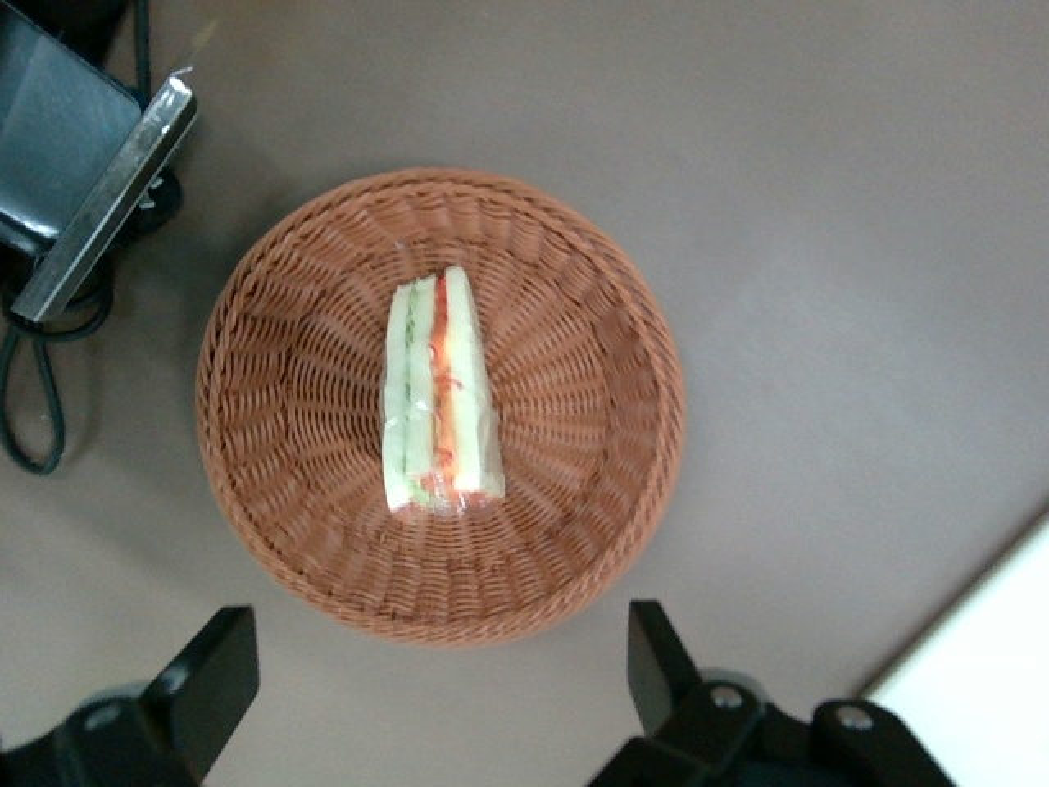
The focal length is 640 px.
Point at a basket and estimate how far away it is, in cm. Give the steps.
Position in the image: (297, 525)
Endpoints: (195, 407), (681, 407)
Apparent size = 681 - 195 = 486 px
Actual size ≈ 28.9 cm
Depth = focal length * actual size / apparent size = 640 * 28.9 / 486 = 38.1 cm
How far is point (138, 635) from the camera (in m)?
0.468
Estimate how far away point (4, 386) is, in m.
0.424
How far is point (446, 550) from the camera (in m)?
0.440
